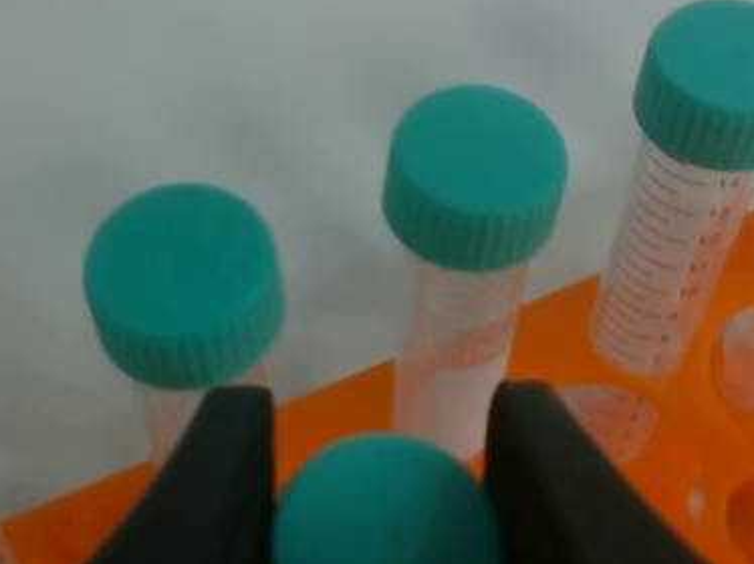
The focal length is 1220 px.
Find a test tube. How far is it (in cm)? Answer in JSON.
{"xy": [386, 544], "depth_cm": 10.4}
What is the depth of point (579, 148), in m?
0.30
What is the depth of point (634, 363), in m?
0.20
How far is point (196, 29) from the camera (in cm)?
31.9
